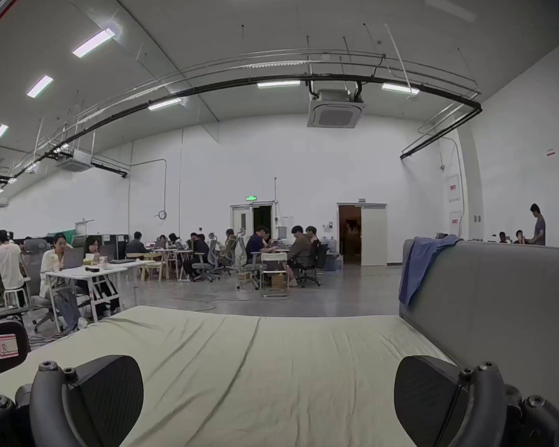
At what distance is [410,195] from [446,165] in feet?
6.433

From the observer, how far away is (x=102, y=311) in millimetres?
2170

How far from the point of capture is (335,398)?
1.872 feet

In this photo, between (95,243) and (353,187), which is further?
(353,187)

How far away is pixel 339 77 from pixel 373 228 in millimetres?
5145

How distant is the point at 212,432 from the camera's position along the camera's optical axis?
40.9cm

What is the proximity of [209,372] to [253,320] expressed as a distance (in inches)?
24.39

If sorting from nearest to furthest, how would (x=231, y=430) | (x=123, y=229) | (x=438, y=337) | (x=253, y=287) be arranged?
(x=231, y=430) < (x=438, y=337) < (x=253, y=287) < (x=123, y=229)

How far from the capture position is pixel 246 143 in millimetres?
7728

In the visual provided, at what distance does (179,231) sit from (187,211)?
810 mm

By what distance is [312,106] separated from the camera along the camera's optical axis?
3802mm

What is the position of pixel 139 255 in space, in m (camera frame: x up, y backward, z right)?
(-0.706, -4.776, -3.435)

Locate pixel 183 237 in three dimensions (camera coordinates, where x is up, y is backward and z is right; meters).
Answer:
(-0.447, -7.621, -3.450)

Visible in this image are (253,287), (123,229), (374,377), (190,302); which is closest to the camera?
(374,377)

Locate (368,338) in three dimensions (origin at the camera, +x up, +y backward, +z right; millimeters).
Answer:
(-581, -1005, 471)

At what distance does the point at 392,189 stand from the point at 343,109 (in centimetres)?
444.8

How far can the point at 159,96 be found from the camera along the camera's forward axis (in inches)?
209.68

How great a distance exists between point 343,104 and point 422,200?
5319mm

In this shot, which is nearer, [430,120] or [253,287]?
[253,287]

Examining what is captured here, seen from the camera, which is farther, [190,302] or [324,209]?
[324,209]

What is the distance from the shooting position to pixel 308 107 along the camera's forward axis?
7210mm

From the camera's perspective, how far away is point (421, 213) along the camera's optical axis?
23.016ft

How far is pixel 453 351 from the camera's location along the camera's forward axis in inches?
25.76
